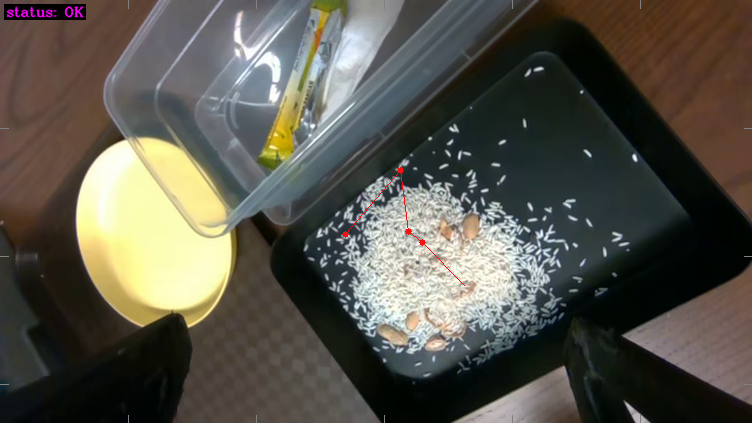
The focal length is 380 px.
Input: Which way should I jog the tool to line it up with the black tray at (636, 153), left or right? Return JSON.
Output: {"value": "right"}
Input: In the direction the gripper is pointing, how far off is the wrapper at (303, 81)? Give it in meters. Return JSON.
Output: {"value_m": 0.216}
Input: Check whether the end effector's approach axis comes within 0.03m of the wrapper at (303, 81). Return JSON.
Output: {"value": false}
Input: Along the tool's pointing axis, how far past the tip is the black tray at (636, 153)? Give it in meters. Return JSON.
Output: {"value_m": 0.173}
